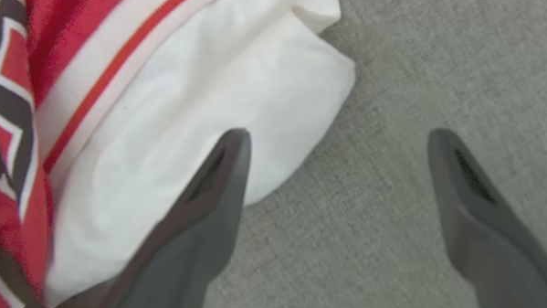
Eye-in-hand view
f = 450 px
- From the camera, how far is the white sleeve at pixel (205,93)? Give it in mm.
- Close to 142 millimeters.
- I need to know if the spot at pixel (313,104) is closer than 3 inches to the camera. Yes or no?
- No.
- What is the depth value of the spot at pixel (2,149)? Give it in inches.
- The depth is 5.5 inches.
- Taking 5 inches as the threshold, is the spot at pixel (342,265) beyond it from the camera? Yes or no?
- Yes.
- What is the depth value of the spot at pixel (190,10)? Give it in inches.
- That's 5.4 inches.
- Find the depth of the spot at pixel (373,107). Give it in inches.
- It's about 5.9 inches away.
